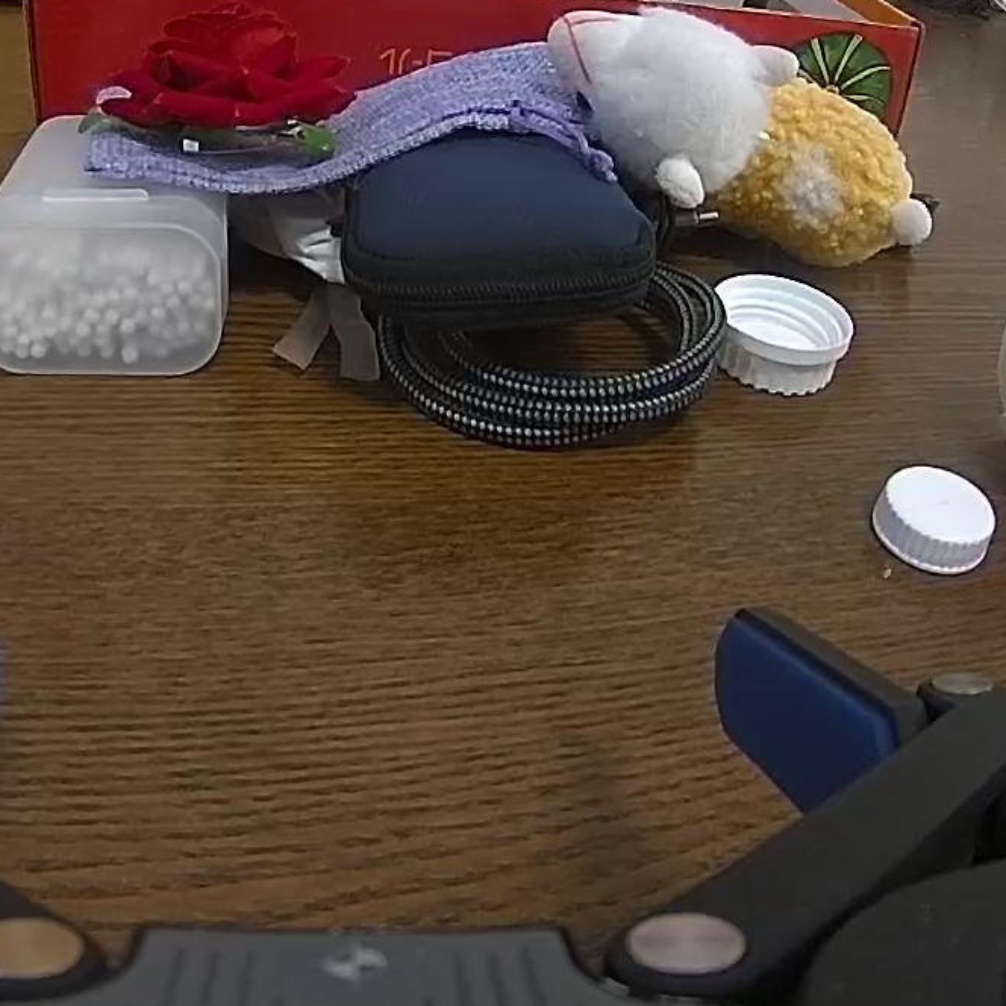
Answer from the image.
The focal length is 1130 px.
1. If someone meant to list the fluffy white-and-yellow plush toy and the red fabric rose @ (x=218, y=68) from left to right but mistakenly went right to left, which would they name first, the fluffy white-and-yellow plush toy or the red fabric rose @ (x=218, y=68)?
the fluffy white-and-yellow plush toy
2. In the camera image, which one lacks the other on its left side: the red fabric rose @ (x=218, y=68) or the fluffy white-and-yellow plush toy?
the red fabric rose
